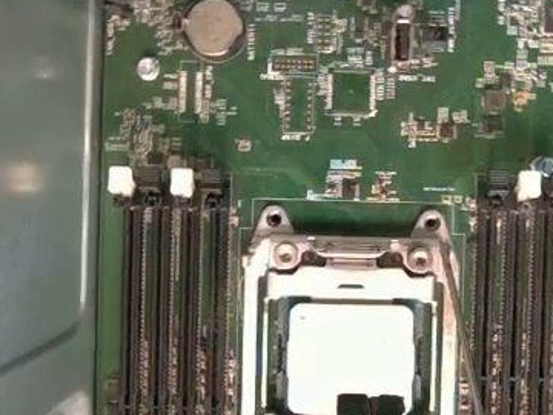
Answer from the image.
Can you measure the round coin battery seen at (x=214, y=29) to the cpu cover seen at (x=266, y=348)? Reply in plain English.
About 4.4 in apart.
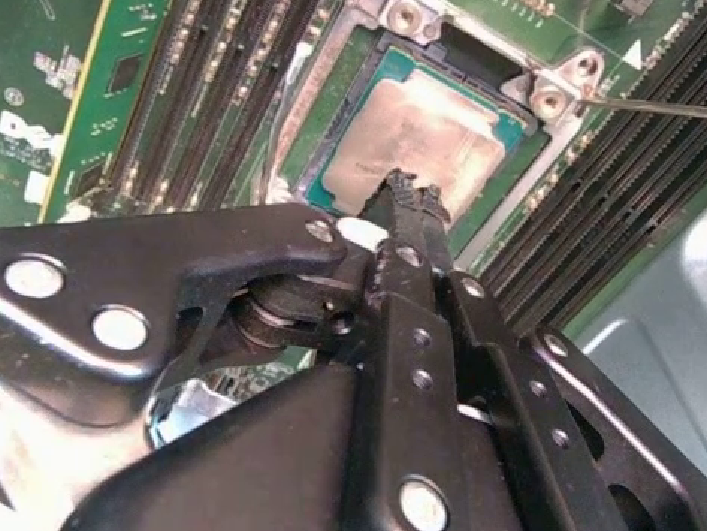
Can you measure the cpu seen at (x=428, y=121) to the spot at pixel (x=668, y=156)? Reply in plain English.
About 2.9 in apart.
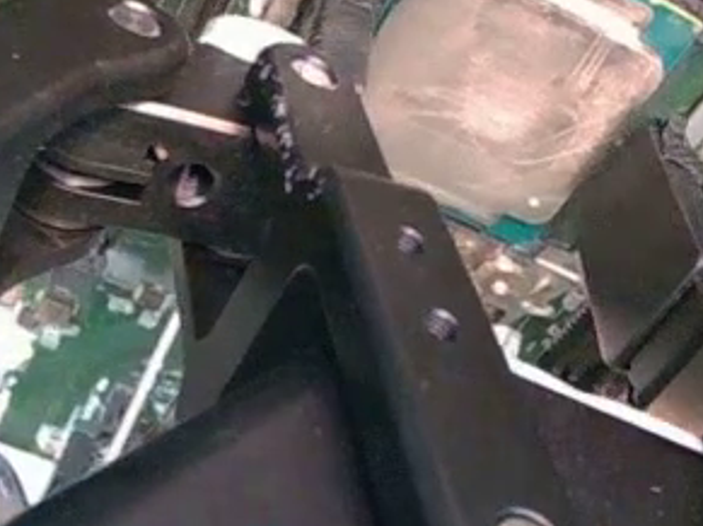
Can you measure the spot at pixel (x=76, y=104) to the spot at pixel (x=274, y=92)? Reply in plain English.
About 0.9 in apart.
